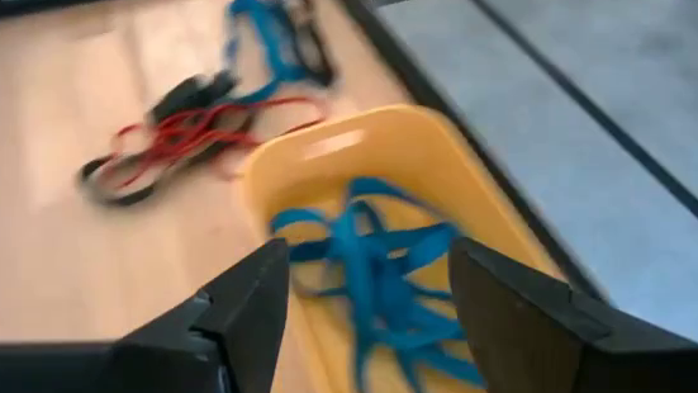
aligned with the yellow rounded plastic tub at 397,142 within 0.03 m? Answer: no
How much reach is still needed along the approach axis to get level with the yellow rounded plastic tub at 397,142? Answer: 0.198 m
